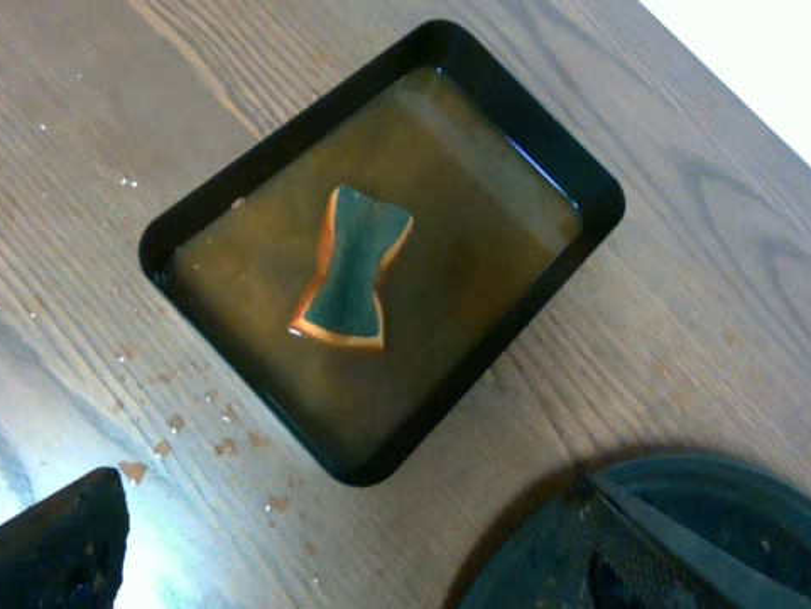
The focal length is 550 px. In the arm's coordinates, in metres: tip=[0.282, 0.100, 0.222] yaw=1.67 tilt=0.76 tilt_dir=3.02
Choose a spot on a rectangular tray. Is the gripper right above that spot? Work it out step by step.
Rectangular tray: pixel (164, 254)
Spot straight below the gripper: (258, 474)
Offset right in the image ≈ -0.062 m
Offset up in the image ≈ 0.124 m
Image right, in the arm's axes = (cos(yaw), sin(yaw)) = (cos(1.67), sin(1.67)) = (-0.099, 0.995)
Image up, in the arm's axes = (-sin(yaw), cos(yaw)) = (-0.995, -0.099)
Move = offset right × image right + offset up × image up = -0.062 × (-0.099, 0.995) + 0.124 × (-0.995, -0.099) = (-0.117, -0.074) m
Goal = tip + move = (0.282, 0.100) + (-0.117, -0.074) = (0.165, 0.026) m
Distance to move = √((-0.117)² + (-0.074)²) = 0.138 m
Lined up (within 0.02 m)? 0.138 ≥ 0.02, so no
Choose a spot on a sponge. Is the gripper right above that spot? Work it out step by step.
Sponge: pixel (352, 276)
Spot straight below the gripper: (258, 474)
Offset right in the image ≈ 0.046 m
Offset up in the image ≈ 0.111 m
Image right, in the arm's axes = (cos(yaw), sin(yaw)) = (cos(1.67), sin(1.67)) = (-0.099, 0.995)
Image up, in the arm's axes = (-sin(yaw), cos(yaw)) = (-0.995, -0.099)
Move = offset right × image right + offset up × image up = 0.046 × (-0.099, 0.995) + 0.111 × (-0.995, -0.099) = (-0.115, 0.035) m
Goal = tip + move = (0.282, 0.100) + (-0.115, 0.035) = (0.167, 0.135) m
Distance to move = √((-0.115)² + 0.035²) = 0.120 m
Lined up (within 0.02 m)? 0.120 ≥ 0.02, so no
